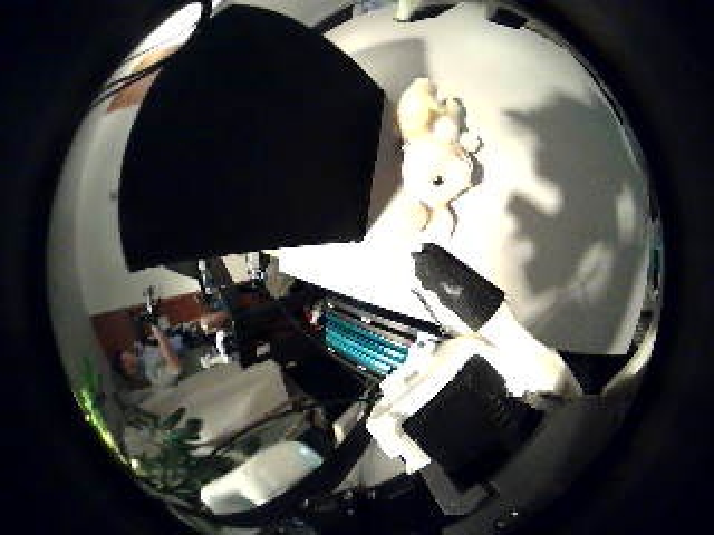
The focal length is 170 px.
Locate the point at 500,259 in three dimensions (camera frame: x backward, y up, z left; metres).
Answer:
(-0.159, 0.005, -0.174)

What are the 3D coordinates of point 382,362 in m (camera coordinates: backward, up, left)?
(-0.342, -0.221, -0.065)

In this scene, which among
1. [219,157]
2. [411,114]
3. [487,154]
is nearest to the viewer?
[219,157]

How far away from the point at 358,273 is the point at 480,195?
0.711 feet

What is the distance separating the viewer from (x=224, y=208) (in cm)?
10.4

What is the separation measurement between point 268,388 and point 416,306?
8.010 feet

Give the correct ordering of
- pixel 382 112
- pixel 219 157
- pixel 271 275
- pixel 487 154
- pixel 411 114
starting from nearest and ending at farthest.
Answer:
pixel 219 157 → pixel 411 114 → pixel 487 154 → pixel 382 112 → pixel 271 275

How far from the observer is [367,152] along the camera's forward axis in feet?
0.710

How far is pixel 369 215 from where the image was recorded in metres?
0.261

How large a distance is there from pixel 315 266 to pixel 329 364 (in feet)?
4.766

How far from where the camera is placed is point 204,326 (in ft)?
1.858

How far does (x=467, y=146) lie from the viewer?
14.1cm

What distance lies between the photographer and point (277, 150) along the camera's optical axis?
0.121 m

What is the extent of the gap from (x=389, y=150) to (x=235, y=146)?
210mm

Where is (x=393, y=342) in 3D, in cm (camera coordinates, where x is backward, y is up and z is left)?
(-31.5, -15.8, -8.1)

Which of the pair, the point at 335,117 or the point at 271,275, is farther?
the point at 271,275

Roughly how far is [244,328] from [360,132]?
0.881m

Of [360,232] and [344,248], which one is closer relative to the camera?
[360,232]

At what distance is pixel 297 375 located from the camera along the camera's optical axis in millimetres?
1225

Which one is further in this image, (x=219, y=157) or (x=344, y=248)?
(x=344, y=248)

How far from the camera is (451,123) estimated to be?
0.124 m

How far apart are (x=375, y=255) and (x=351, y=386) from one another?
1.422 m

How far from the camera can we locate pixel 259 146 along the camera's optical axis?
10.8 centimetres
